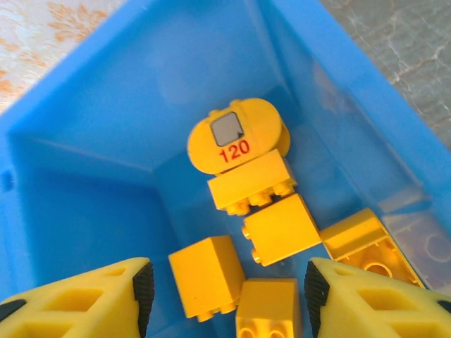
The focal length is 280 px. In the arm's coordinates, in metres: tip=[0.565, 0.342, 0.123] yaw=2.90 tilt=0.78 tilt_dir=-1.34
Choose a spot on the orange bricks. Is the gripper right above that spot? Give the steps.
Orange bricks: pixel (208, 277)
Spot straight below the gripper: (283, 252)
Gap right in the image ≈ -0.041 m
Gap up in the image ≈ -0.013 m
Image right, in the arm's axes = (cos(yaw), sin(yaw)) = (cos(2.90), sin(2.90)) = (-0.971, 0.239)
Image up, in the arm's axes = (-sin(yaw), cos(yaw)) = (-0.239, -0.971)
Move = gap right × image right + gap up × image up = -0.041 × (-0.971, 0.239) + (-0.013) × (-0.239, -0.971) = (0.043, 0.003) m
Target = tip + move = (0.565, 0.342) + (0.043, 0.003) = (0.608, 0.345) m
Distance to move = √(0.043² + 0.003²) = 0.043 m
Lined up (within 0.02 m)? 0.043 ≥ 0.02, so no
